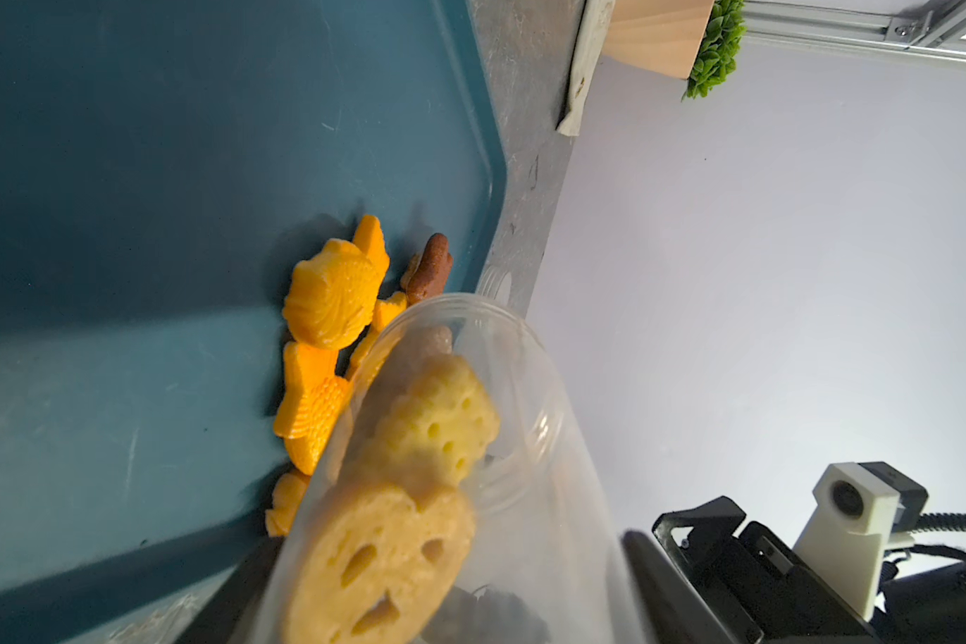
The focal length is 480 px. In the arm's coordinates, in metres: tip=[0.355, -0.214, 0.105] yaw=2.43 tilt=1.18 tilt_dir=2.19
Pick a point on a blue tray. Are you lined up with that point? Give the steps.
Blue tray: at (98, 87)
Spot straight below the gripper: (142, 423)
Error right in the picture ≈ 0.022 m (measured in the arm's xy plane; from this camera angle, the point appears left of the landing spot)
Error up in the picture ≈ 0.071 m
Picture right, in the arm's axes = (cos(yaw), sin(yaw)) = (cos(2.43), sin(2.43)) = (-0.757, 0.653)
Picture up, in the arm's axes = (-sin(yaw), cos(yaw)) = (-0.653, -0.757)
Move = error right · picture right + error up · picture up = 0.022 · (-0.757, 0.653) + 0.071 · (-0.653, -0.757) = (-0.063, -0.039) m
Goal = tip + move = (0.355, -0.214) + (-0.063, -0.039) = (0.292, -0.253) m
Distance to move = √((-0.063)² + (-0.039)²) = 0.074 m
Lined up (within 0.02 m)? 0.074 ≥ 0.02, so no
